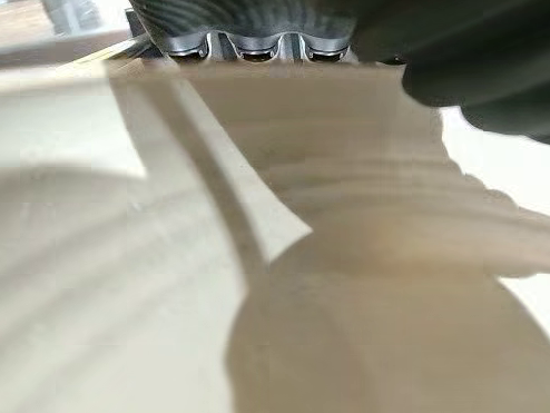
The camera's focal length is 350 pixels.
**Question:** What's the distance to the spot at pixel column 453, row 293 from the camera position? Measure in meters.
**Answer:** 0.09 meters.

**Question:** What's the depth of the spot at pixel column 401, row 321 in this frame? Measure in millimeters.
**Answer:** 89 millimeters.

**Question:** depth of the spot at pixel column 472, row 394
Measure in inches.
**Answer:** 3 inches.

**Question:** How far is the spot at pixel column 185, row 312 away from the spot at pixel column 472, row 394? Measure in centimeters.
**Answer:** 7 centimeters.

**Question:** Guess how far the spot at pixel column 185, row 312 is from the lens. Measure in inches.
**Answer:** 4 inches.

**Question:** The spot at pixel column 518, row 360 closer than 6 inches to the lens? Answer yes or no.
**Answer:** Yes.

